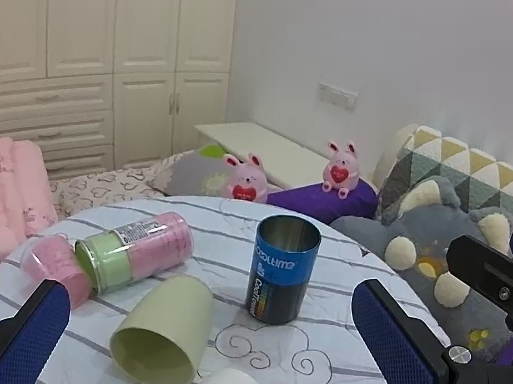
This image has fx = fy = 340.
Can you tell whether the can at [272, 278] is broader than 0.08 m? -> No.
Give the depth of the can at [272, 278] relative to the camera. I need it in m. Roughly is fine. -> ~0.32 m.
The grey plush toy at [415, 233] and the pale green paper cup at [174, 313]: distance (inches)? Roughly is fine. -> ~31 in.
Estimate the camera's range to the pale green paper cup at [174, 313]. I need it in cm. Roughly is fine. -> ~28 cm.
